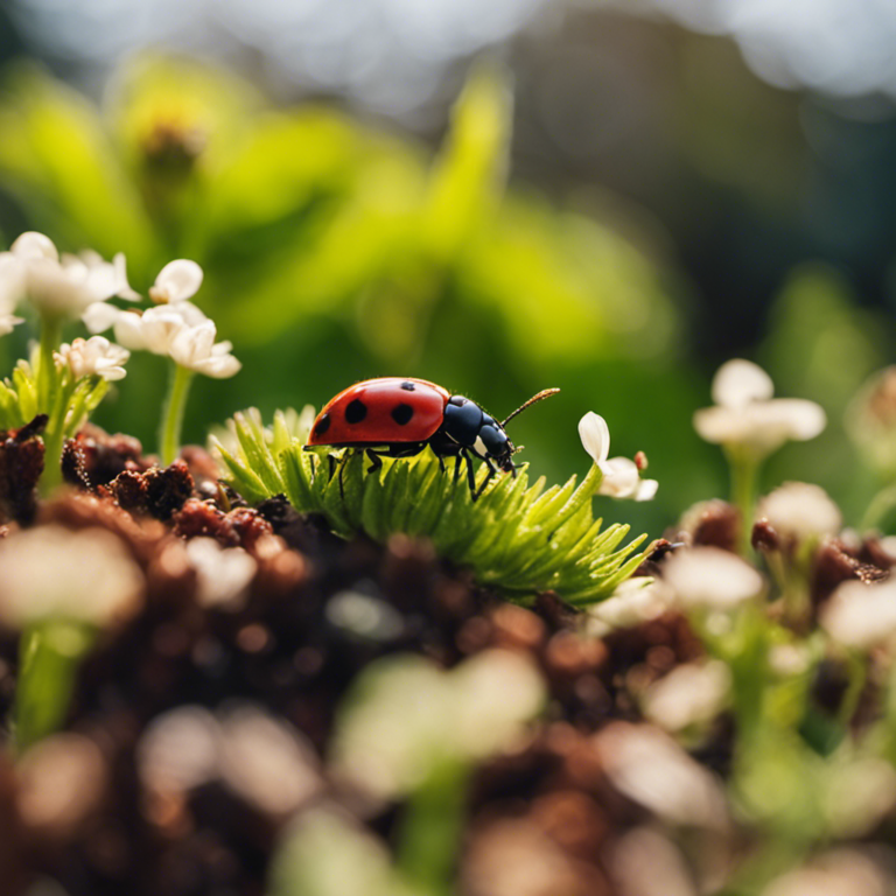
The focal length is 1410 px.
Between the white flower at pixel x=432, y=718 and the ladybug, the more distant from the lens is the ladybug.
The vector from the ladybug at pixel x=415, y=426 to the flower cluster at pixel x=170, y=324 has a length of 11 mm.
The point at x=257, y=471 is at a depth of 58 mm.
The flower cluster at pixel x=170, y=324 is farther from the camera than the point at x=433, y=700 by 21 mm.
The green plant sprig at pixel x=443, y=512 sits 54 mm from the camera.
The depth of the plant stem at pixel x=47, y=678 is 41 mm.
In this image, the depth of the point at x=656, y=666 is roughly 48 mm.
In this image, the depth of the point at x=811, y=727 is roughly 47 mm.
